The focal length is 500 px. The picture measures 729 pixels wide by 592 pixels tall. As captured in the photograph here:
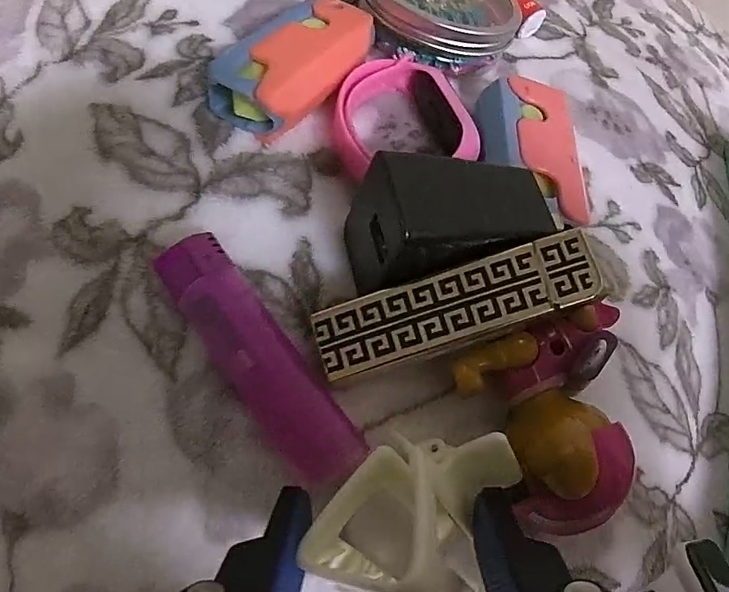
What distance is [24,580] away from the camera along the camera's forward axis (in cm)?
9.8

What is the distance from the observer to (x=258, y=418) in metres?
0.128

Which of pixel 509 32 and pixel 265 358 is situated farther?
pixel 509 32

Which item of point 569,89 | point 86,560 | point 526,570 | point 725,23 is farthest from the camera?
point 725,23

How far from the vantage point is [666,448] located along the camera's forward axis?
0.161 meters

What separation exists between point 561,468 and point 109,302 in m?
0.134

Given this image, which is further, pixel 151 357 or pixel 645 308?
pixel 645 308

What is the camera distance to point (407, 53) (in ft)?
0.588

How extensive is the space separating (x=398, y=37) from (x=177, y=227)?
11.3cm

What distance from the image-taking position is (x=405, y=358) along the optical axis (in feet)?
0.428

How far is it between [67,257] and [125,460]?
0.066 metres

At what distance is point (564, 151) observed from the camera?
175 mm

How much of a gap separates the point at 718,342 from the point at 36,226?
0.281m

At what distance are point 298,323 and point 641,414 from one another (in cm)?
13.0

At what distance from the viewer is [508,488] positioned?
114mm

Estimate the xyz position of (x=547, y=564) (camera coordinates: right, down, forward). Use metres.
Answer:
(0.035, 0.050, 0.079)

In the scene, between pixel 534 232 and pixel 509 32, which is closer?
pixel 534 232

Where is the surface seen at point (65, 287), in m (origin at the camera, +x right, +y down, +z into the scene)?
(-0.092, -0.006, 0.133)

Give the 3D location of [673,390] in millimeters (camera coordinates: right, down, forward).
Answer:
(126, 34, 172)

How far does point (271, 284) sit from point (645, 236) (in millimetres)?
164

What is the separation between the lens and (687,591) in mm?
95

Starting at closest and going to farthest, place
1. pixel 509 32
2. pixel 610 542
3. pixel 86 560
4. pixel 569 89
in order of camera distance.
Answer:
1. pixel 86 560
2. pixel 610 542
3. pixel 509 32
4. pixel 569 89

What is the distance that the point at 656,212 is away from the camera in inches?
8.19
